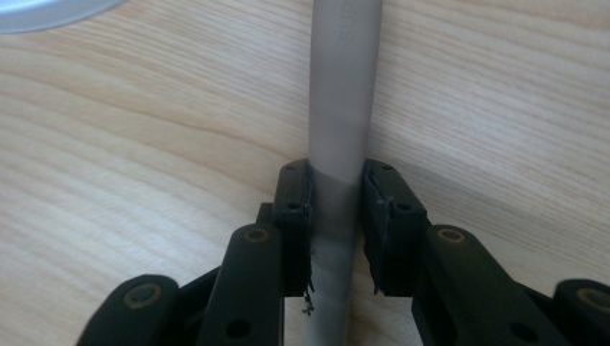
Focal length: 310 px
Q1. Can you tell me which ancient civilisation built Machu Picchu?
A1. The Inca

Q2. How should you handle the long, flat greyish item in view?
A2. Grip it firmly enough that it doesn't twist or slip, but don't squeeze so hard that it bends.

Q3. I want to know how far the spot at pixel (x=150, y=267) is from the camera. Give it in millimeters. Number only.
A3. 118

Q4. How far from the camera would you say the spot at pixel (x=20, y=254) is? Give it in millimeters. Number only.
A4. 121

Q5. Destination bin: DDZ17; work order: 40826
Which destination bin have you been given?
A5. DDZ17

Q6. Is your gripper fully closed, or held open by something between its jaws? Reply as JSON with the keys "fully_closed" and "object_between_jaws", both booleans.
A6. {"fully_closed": false, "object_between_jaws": true}

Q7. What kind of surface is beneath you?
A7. A light wood-grain surface

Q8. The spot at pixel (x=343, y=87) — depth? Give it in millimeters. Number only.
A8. 81

